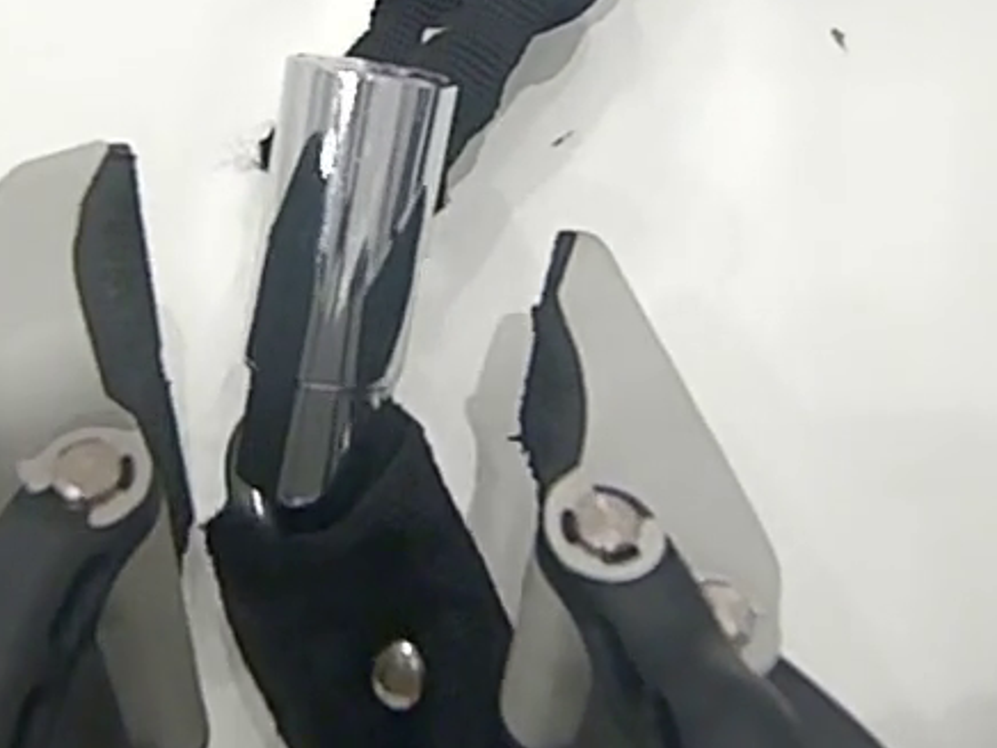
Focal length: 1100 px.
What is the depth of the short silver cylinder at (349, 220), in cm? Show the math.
True size ~ 4.7 cm
Opposite edges: (307, 507), (374, 61)
Size in pixels = sqrt((374 - 307)**2 + (507 - 61)**2) = 451 px
Depth = focal length * true size / size in pixels = 1100 * 4.7 / 451 = 11.5 cm
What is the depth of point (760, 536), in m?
0.092
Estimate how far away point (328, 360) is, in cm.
11.4
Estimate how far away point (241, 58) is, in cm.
16.5
